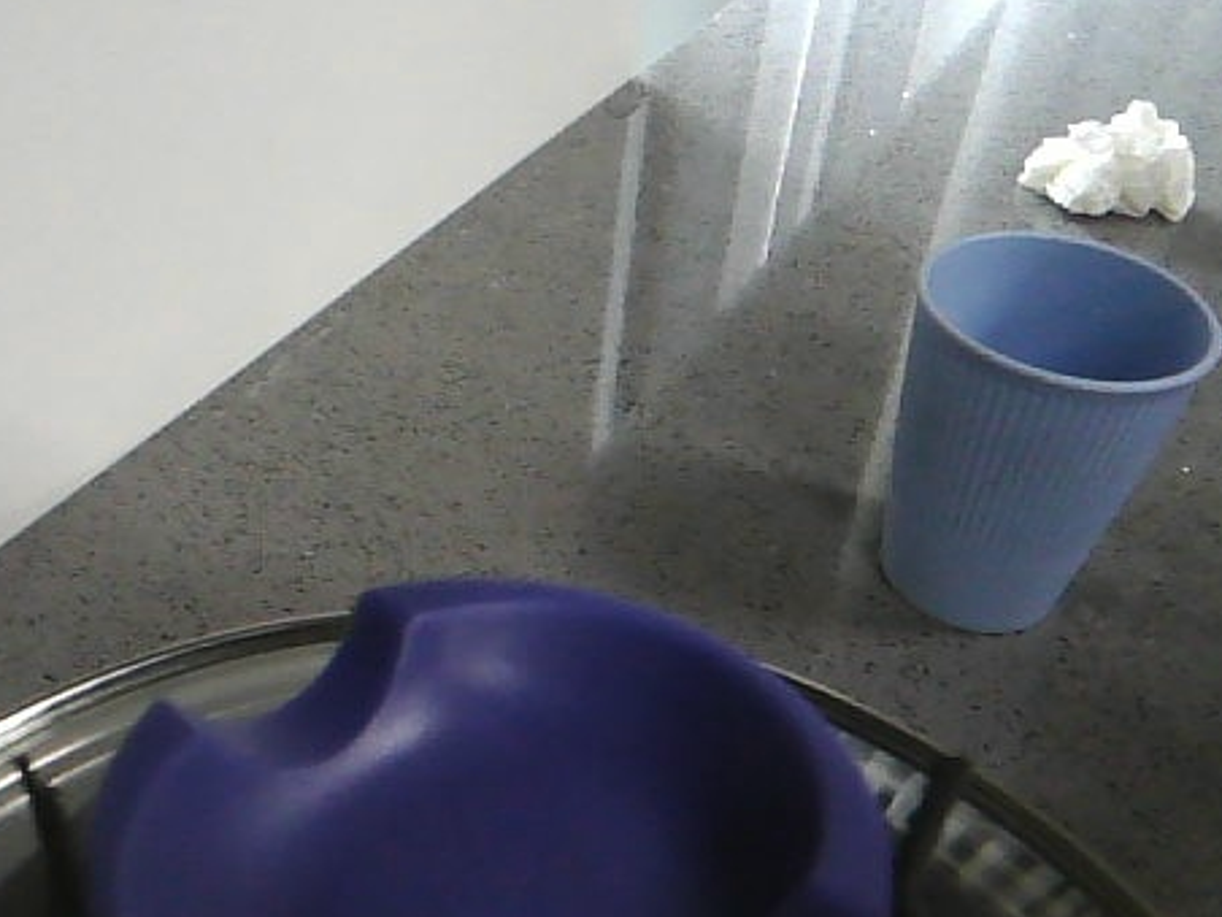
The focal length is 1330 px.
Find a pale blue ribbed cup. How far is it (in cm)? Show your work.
Pixel: (1004, 496)
Opposite edges: (895, 585), (1113, 249)
Size in the image = √((1113 - 895)² + (585 - 249)²) = 401 px
Real size ≈ 12.1 cm
Distance = focal length × real size / size in the image = 1330 × 12.1 / 401 = 40.1 cm
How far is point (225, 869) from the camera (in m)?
0.095
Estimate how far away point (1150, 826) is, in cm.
37.1
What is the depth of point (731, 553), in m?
0.452
